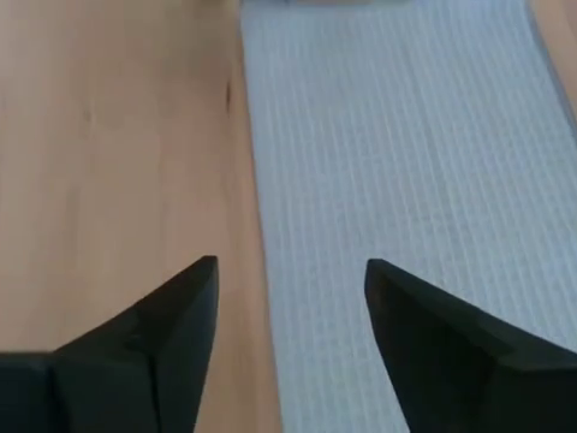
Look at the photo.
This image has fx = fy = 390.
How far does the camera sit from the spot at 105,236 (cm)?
21.0
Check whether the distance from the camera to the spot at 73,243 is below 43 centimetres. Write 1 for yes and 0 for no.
1
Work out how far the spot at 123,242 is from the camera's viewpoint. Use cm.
21.0
